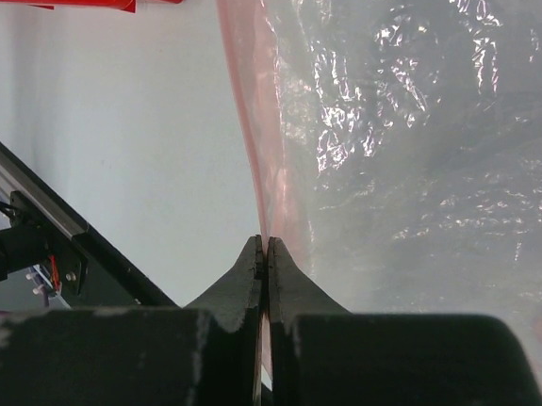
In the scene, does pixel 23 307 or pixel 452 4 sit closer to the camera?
pixel 452 4

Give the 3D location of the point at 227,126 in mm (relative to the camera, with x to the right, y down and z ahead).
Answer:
(-38, -67, 325)

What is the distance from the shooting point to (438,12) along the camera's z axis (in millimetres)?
220

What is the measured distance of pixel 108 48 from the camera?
39.3 centimetres

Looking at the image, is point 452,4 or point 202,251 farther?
point 202,251

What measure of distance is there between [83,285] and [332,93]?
1.471ft

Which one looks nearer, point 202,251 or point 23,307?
point 202,251

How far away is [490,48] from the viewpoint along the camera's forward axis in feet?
0.69

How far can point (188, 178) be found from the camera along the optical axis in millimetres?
367

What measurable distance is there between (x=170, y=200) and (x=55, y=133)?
23.0cm

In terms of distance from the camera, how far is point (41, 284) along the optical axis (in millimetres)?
598

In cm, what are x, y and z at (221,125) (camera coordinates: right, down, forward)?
(-4.5, -6.9, 32.9)

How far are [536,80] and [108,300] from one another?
19.94 inches

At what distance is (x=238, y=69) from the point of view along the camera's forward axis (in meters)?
0.30

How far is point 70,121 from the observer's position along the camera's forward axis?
464 millimetres

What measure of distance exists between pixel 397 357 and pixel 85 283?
56.4cm

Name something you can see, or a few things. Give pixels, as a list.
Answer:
- clear zip-top bag (418, 142)

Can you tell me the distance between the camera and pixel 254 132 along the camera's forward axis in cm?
30.6
